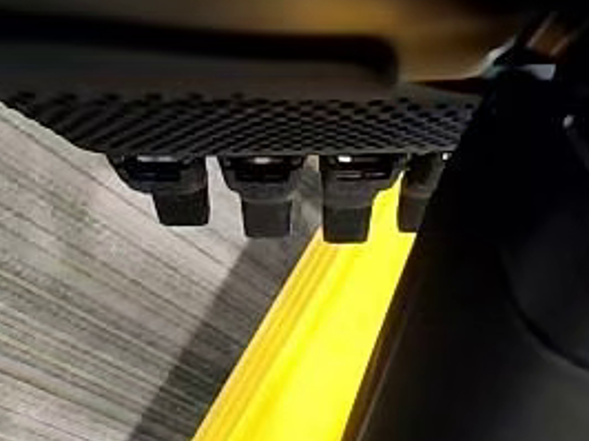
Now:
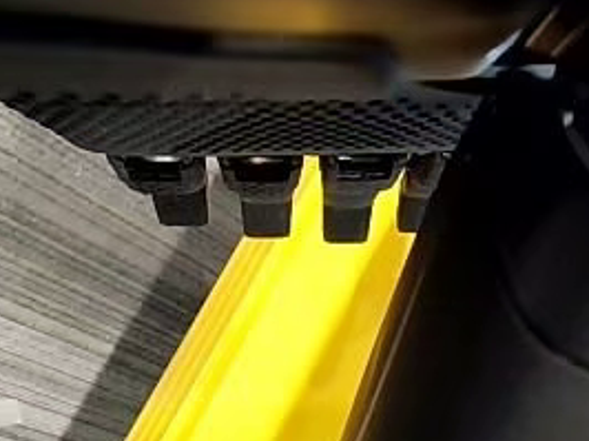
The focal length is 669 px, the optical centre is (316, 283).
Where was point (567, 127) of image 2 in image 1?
on the gripper
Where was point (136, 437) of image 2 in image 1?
out of view
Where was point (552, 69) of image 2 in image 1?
on the gripper
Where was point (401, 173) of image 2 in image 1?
on the gripper
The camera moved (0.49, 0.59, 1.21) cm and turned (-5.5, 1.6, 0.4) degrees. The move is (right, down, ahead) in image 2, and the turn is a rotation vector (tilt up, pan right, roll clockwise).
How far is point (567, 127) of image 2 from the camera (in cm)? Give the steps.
In image 1: it moves with the camera, so can't triangulate
Depth ≈ 5.5 cm
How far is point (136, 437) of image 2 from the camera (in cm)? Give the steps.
In image 1: out of view, so can't triangulate
Depth ≈ 48.9 cm
